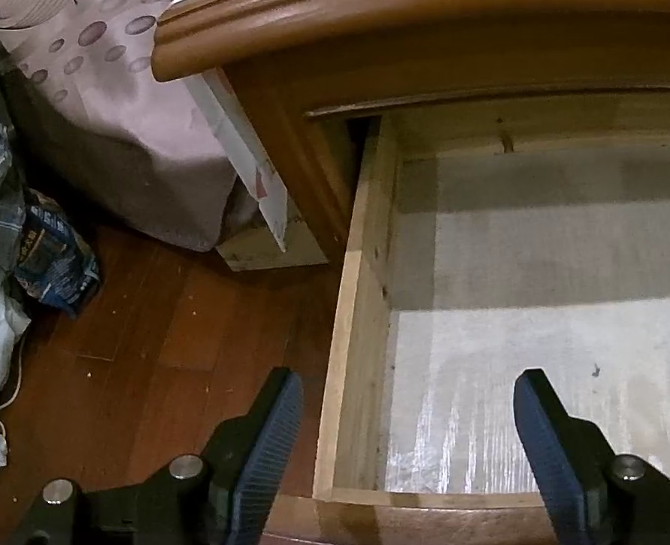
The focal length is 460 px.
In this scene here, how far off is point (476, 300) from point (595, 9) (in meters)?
0.206

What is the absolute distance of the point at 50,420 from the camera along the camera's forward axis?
2.379ft

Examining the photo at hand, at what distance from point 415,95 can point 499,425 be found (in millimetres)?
190

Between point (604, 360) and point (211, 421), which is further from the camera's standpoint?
point (211, 421)

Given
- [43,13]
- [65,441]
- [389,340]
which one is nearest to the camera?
[389,340]

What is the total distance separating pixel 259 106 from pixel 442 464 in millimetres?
225

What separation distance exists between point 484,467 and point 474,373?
0.195ft

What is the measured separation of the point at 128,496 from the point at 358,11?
16.3 centimetres

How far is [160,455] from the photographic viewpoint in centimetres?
61.4

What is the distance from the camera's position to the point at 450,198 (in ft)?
1.143

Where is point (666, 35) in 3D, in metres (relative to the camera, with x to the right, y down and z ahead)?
(0.143, -0.106, 0.145)

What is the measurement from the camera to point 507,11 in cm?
13.6

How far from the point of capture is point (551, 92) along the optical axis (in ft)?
0.640

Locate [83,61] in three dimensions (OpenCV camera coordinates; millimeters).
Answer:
(-367, -285, 533)

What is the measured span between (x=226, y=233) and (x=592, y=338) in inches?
19.18

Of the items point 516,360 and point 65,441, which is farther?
point 65,441

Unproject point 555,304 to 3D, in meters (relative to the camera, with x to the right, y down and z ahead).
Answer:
(0.142, 0.022, 0.275)

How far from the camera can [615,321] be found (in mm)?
253

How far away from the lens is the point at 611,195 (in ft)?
0.987

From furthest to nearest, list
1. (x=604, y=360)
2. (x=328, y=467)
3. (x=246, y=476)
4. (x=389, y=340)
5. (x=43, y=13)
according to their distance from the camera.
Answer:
(x=43, y=13) > (x=389, y=340) > (x=604, y=360) > (x=328, y=467) > (x=246, y=476)

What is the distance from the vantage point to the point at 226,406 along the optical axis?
0.625 m

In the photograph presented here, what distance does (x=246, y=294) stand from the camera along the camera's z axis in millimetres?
723

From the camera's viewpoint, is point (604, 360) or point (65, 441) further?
point (65, 441)
